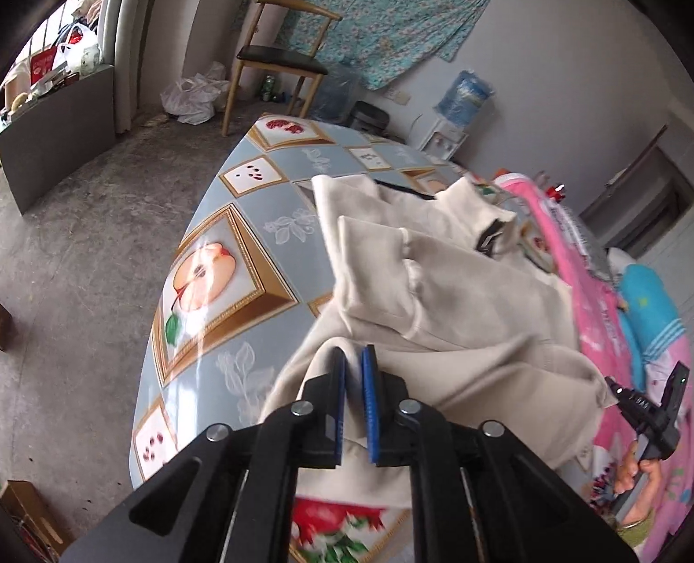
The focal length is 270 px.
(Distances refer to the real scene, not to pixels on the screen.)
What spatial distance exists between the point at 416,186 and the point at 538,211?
49.3 centimetres

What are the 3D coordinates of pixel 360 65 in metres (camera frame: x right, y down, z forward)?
(0.084, -1.352, 1.291)

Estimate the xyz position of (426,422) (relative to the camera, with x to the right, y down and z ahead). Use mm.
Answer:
(23, 40, 68)

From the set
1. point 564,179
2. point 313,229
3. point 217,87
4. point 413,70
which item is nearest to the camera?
point 313,229

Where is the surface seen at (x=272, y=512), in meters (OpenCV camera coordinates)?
(-0.016, 0.048, 0.039)

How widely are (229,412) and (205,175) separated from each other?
972 millimetres

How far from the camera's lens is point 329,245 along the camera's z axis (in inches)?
9.69

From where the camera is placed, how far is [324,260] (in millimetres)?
247

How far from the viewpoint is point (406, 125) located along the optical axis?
5.418 feet

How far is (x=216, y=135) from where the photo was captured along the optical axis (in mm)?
1007

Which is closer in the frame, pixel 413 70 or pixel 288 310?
pixel 288 310

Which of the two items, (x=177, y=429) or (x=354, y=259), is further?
(x=354, y=259)

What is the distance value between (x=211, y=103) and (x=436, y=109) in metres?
1.364

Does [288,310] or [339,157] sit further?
[339,157]

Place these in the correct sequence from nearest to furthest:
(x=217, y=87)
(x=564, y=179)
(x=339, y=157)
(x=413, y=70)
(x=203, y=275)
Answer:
1. (x=203, y=275)
2. (x=339, y=157)
3. (x=217, y=87)
4. (x=413, y=70)
5. (x=564, y=179)

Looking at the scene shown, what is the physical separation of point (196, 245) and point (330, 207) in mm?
137

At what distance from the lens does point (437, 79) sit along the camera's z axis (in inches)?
53.08

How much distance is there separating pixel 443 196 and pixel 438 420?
1.213 ft

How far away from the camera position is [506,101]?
1.362 m

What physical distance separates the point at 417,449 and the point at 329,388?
0.128ft

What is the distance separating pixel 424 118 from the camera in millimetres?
1559

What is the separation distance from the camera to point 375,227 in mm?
264

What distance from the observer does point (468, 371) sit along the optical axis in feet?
0.443
